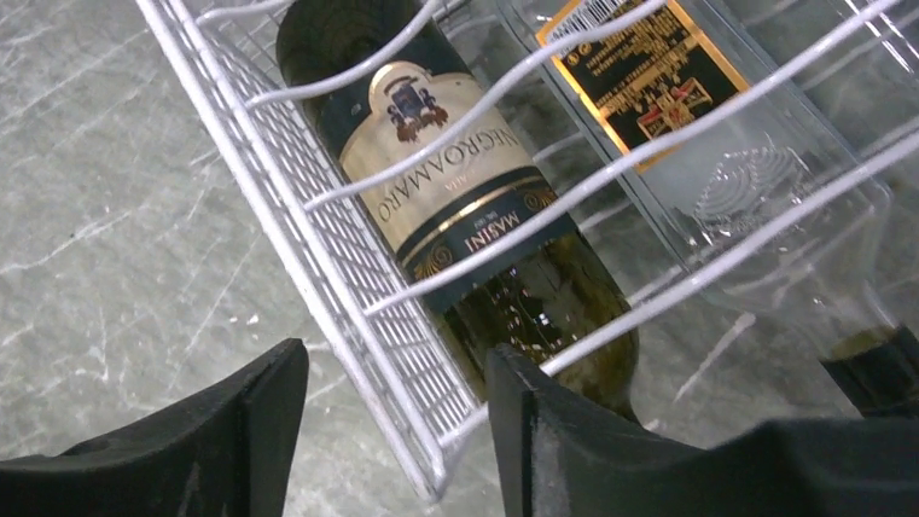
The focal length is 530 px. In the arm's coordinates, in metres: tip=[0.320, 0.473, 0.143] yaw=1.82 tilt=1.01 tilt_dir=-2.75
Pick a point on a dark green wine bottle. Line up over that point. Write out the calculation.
Dark green wine bottle: at (463, 218)
Where the gripper would land: (396, 353)
Error right in the image: about 0.014 m
Error up in the image: about 0.050 m
Image right, in the arm's axes = (cos(yaw), sin(yaw)) = (cos(1.82), sin(1.82)) = (-0.247, 0.969)
Image up, in the arm's axes = (-sin(yaw), cos(yaw)) = (-0.969, -0.247)
Move = error right * image right + error up * image up = 0.014 * (-0.247, 0.969) + 0.050 * (-0.969, -0.247) = (-0.052, 0.001) m
Target = tip + move = (0.320, 0.473) + (-0.052, 0.001) = (0.268, 0.474) m
Distance to move = sqrt((-0.052)^2 + 0.001^2) = 0.052 m
Lined up before moving (within 0.02 m)? 0.052 >= 0.02, so no
